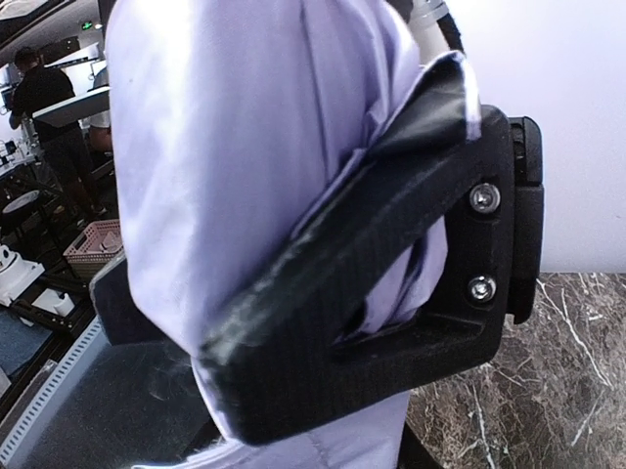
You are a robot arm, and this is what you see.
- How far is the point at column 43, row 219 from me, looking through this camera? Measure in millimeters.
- about 1937 millimeters
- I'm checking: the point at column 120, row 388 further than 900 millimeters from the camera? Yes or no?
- no
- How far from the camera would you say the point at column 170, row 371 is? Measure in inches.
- about 18 inches
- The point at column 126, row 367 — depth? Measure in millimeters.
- about 469 millimeters
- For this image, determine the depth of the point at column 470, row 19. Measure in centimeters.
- about 40 centimeters
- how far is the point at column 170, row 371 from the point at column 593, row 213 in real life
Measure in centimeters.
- about 85 centimeters
